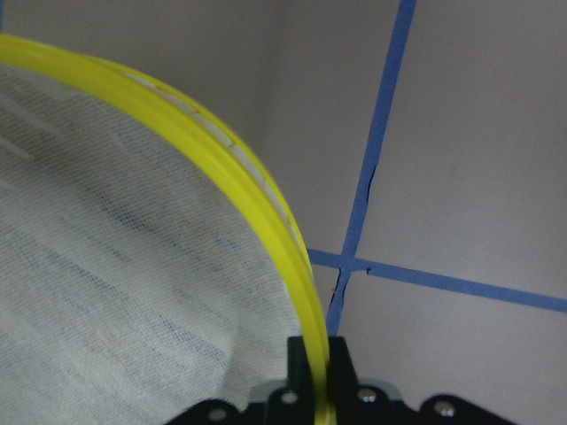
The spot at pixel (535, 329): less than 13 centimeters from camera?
nope
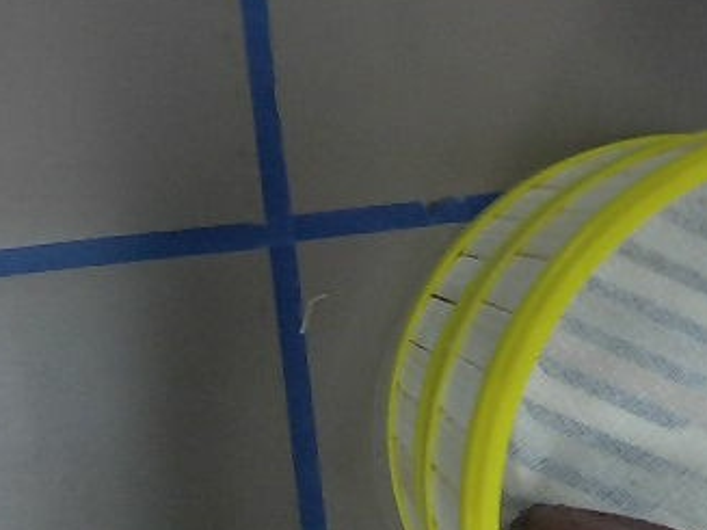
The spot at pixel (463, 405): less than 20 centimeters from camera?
nope
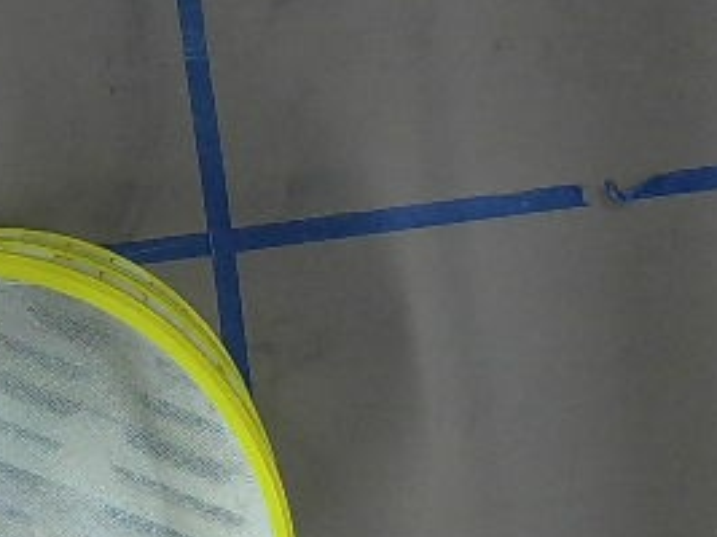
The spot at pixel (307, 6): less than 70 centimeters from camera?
yep
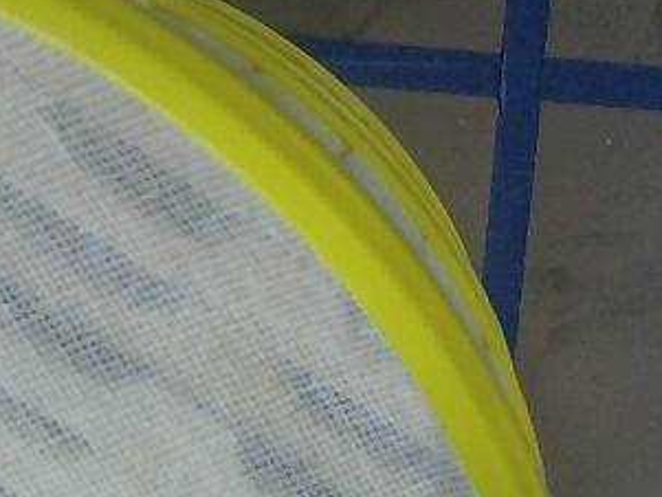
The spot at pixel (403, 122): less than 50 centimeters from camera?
yep
